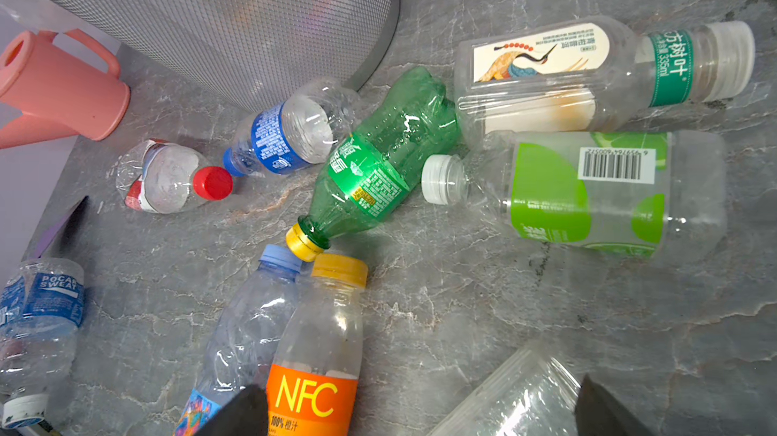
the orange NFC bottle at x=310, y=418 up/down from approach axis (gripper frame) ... down: 11.4 cm
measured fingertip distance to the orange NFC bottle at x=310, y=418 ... 14.9 cm
